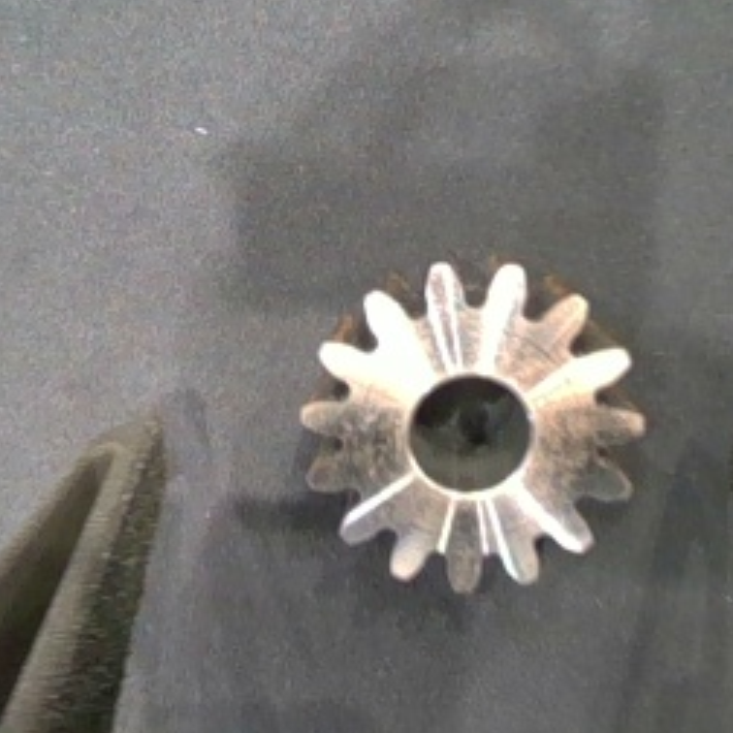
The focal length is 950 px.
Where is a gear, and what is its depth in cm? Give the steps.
Location: (469, 423)
Edges: (309, 429), (641, 429)
Size in pixels = 641 - 309 = 332 px
Physical size ≈ 4.0 cm
Distance from the camera = focal length * physical size / size in pixels = 950 * 4.0 / 332 = 11.4 cm
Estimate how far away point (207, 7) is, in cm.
13.1
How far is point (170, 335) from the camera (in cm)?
14.5
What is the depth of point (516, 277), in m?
0.113
